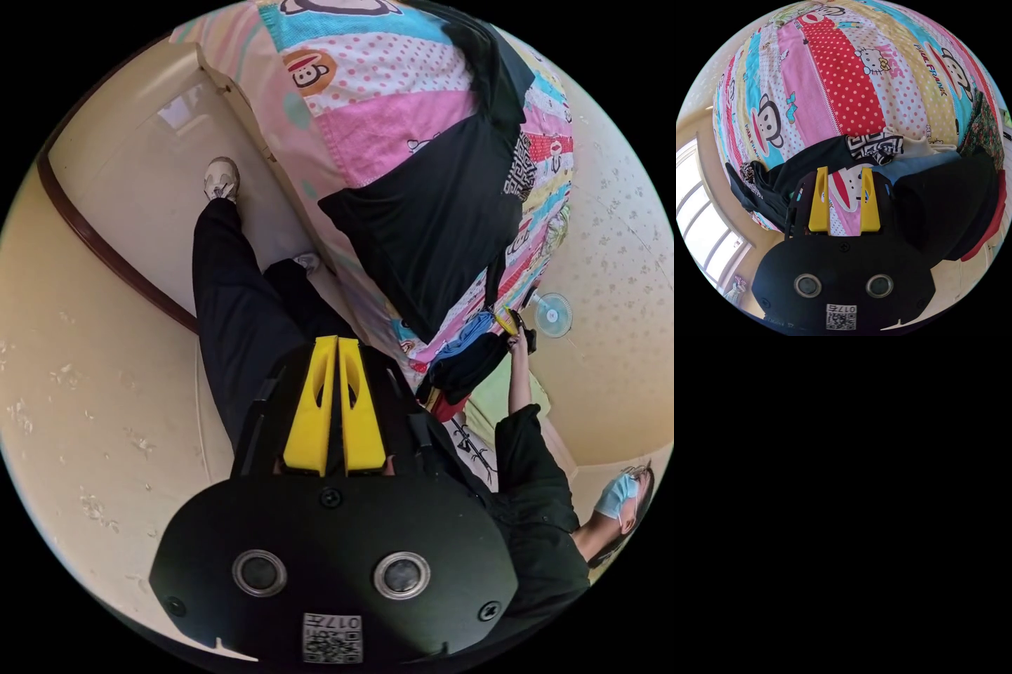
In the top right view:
Operator: How far away does the surface at (826, 164) sit from the point where this was shot in meters?
Robot: 0.233m
Operator: How far away does the surface at (863, 109) sit from the point where this was shot in meters?
Robot: 0.166m
Operator: How far away does the surface at (799, 248) sit from the point where this was shot in meters?
Robot: 0.042m
Operator: How far away does the surface at (912, 114) sit from the point where this was shot in meters?
Robot: 0.146m
Operator: How far away does the surface at (784, 185) sit from the point where this was shot in meters?
Robot: 0.295m
Operator: How far away does the surface at (889, 104) sit from the point where this was shot in meters?
Robot: 0.149m
Operator: What's the depth to the surface at (930, 153) in meters?
Robot: 0.157m
Operator: how far is the surface at (912, 114) from the surface at (799, 248) in real life
(Unit: meters)
Robot: 0.249m
